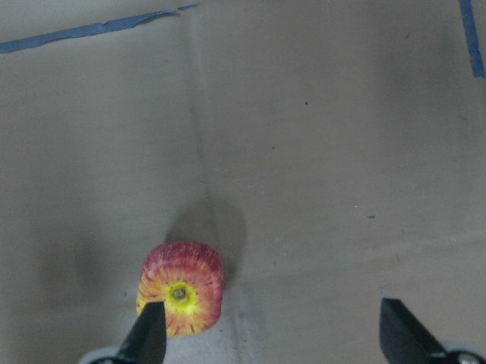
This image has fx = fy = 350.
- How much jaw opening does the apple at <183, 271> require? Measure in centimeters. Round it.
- My estimate is 6 centimeters.
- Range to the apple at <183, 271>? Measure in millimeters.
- Roughly 239 millimeters from the viewpoint.
